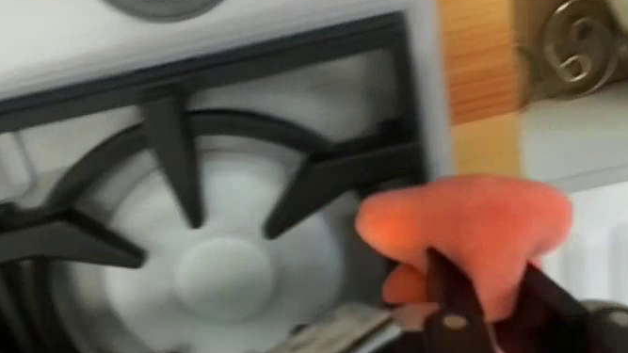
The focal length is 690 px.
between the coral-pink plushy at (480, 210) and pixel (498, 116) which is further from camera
Pixel (498, 116)
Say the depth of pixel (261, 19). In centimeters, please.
19.4 centimeters
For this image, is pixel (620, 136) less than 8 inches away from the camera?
No
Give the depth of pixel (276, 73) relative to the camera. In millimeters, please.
199 millimeters
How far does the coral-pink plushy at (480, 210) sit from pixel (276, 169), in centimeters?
7.3 centimeters
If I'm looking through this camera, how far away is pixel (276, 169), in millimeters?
205 millimeters
